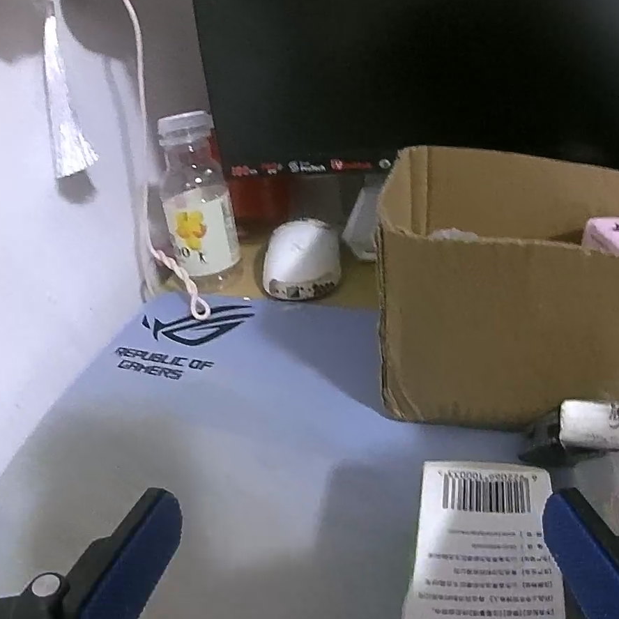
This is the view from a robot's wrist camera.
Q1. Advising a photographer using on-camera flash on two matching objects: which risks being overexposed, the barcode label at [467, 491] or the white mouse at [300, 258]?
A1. The barcode label

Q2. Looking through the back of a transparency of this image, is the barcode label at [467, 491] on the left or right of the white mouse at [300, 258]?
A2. Left

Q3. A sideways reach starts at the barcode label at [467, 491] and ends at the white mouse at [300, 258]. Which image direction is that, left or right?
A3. Left

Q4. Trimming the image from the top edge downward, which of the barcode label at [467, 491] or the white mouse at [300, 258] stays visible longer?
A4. The barcode label

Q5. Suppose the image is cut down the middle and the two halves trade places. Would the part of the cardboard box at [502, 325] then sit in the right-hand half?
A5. No

